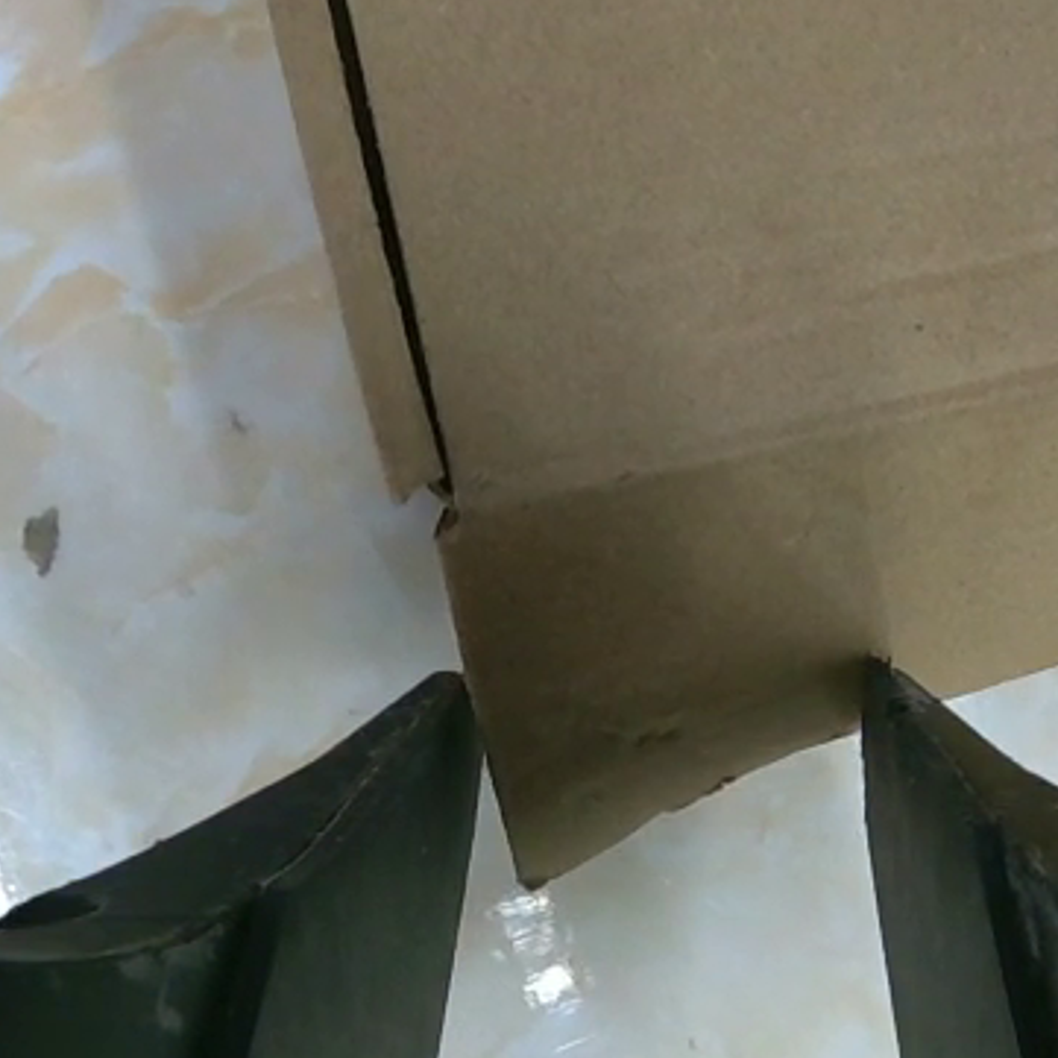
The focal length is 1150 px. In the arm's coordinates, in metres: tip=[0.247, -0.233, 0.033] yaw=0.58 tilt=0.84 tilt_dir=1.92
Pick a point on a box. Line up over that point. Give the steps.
Box: pixel (977, 265)
Spot straight below the gripper: (664, 700)
Offset right in the image ≈ 0.028 m
Offset up in the image ≈ 0.051 m
Image right, in the arm's axes = (cos(yaw), sin(yaw)) = (cos(0.58), sin(0.58)) = (0.836, 0.548)
Image up, in the arm's axes = (-sin(yaw), cos(yaw)) = (-0.548, 0.836)
Move = offset right × image right + offset up × image up = 0.028 × (0.836, 0.548) + 0.051 × (-0.548, 0.836) = (-0.005, 0.058) m
Target = tip + move = (0.247, -0.233) + (-0.005, 0.058) = (0.242, -0.175) m
Distance to move = √((-0.005)² + 0.058²) = 0.058 m
Already lined up (within 0.02 m)? 0.058 ≥ 0.02, so no
